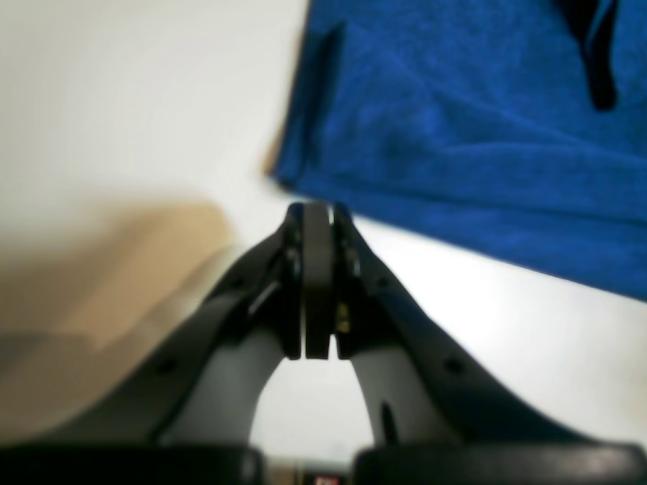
**What depth does the camera see the spot at pixel (468, 137) at?
1) 122.0 cm
2) 64.4 cm
3) 17.9 cm
4) 34.0 cm**
3

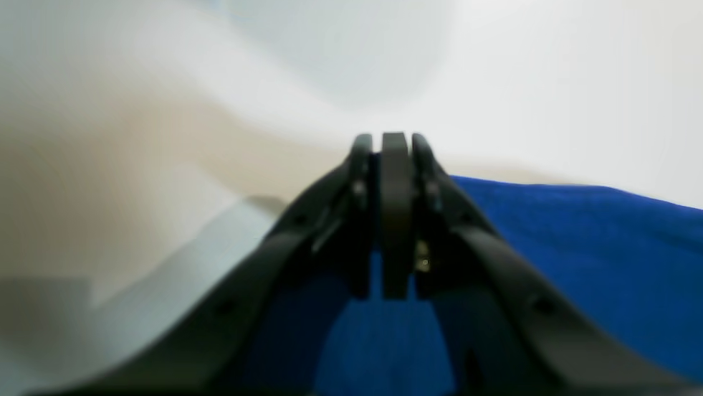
**What depth does the camera see the spot at pixel (446, 149) at?
1) 31.5 cm
2) 21.0 cm**
2

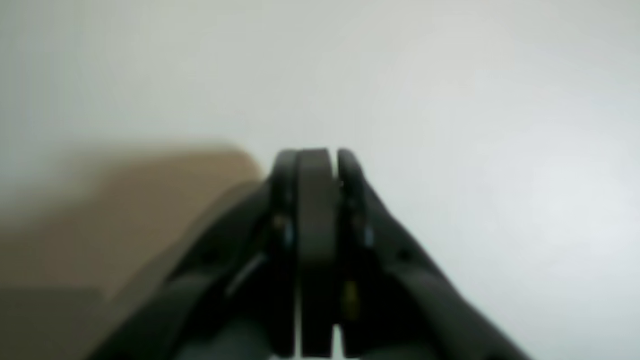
**What depth does the camera see the spot at pixel (384, 30) at?
1) 8.2 cm
2) 23.0 cm
3) 13.7 cm**
3

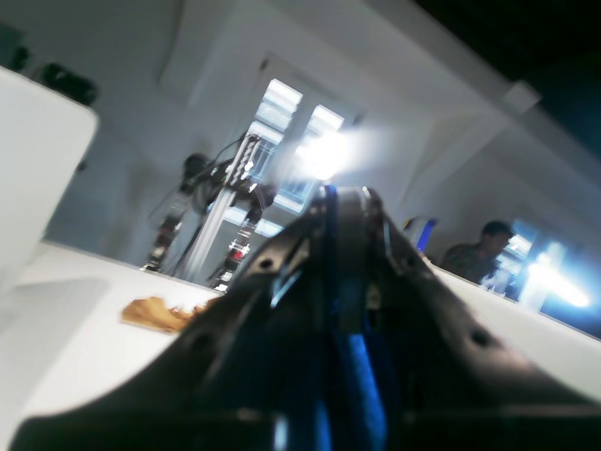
**What depth does the camera see the spot at pixel (486, 122) at?
1) 977.1 cm
2) 528.0 cm
3) 285.3 cm
4) 1808.3 cm**
3

